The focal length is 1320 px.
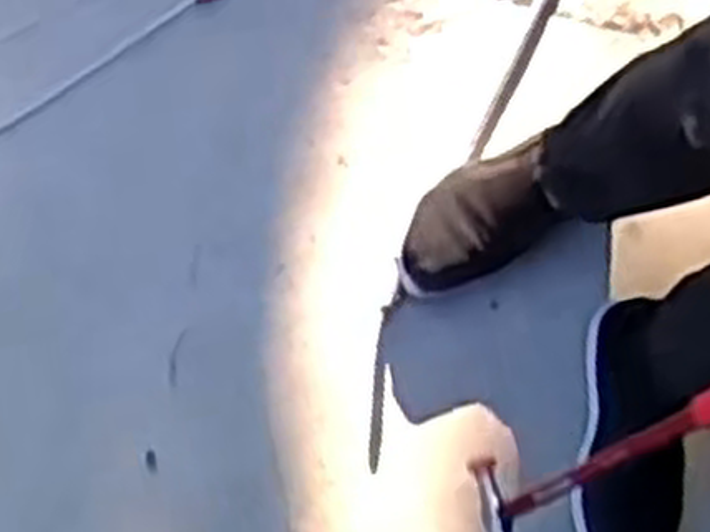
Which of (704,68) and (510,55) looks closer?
(704,68)

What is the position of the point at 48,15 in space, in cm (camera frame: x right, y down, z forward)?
(-29.3, -24.0, 124.2)

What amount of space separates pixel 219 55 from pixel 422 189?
0.23 m

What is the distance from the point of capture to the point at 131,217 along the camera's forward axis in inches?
47.79

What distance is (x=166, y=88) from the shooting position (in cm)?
124.5

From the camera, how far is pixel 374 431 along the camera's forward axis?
47.56 inches

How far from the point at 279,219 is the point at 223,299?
93mm

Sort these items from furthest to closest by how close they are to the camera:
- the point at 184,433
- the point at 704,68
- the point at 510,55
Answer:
the point at 510,55 > the point at 184,433 > the point at 704,68

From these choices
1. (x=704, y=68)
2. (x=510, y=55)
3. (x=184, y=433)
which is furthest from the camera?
(x=510, y=55)

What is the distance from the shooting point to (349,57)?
1289mm

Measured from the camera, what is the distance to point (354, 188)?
1.25 m

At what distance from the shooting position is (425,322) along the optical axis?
4.024 feet

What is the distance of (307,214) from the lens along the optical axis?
1242 millimetres

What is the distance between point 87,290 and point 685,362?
522mm

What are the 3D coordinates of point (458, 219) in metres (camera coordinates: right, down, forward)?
(0.094, -0.042, 1.199)

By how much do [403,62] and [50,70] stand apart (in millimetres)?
342

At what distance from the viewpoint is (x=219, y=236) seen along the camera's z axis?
1225mm

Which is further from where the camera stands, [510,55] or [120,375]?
[510,55]

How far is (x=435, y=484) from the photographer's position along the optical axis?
1199mm

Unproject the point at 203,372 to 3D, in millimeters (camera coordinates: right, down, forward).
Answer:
(-137, 95, 1193)

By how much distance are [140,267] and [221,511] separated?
0.23 metres

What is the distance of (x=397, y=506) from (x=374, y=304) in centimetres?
18.1

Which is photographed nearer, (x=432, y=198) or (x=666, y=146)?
(x=666, y=146)
